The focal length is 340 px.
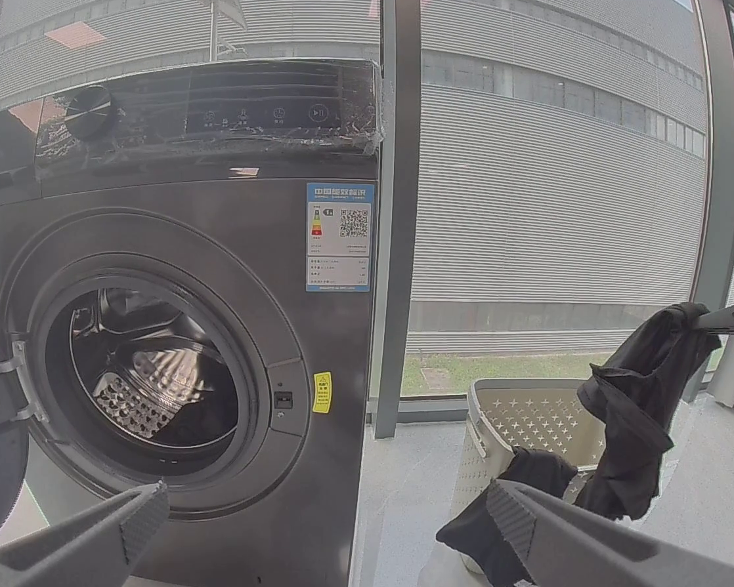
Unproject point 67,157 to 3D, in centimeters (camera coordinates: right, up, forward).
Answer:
(-31.2, 15.4, 26.6)

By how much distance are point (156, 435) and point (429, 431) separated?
0.845 m

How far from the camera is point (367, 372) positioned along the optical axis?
0.386 meters

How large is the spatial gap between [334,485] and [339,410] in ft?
0.415

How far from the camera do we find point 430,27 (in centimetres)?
84.6

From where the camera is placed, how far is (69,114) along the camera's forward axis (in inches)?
10.14

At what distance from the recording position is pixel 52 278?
0.309 meters

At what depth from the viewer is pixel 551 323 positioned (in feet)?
3.834

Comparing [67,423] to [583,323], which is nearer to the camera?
[67,423]

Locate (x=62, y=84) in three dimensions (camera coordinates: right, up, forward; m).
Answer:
(-0.942, 0.702, 0.732)

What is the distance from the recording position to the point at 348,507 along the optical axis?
44.1 centimetres

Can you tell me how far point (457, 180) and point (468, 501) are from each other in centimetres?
84.1

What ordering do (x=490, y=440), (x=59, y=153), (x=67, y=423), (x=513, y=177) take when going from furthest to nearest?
1. (x=513, y=177)
2. (x=490, y=440)
3. (x=67, y=423)
4. (x=59, y=153)

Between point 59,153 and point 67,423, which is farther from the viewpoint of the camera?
point 67,423

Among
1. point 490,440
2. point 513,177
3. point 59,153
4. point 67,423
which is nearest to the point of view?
point 59,153

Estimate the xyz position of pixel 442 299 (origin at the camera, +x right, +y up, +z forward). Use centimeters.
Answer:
(24.0, -1.7, 108.0)

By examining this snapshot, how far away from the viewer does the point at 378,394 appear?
0.997 meters

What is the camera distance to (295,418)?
394mm

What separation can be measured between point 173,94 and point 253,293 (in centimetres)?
22.4

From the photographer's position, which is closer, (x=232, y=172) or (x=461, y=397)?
(x=232, y=172)

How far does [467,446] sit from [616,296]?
38.42 inches

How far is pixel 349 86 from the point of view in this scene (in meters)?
0.306

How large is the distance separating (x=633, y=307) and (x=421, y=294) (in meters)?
0.936
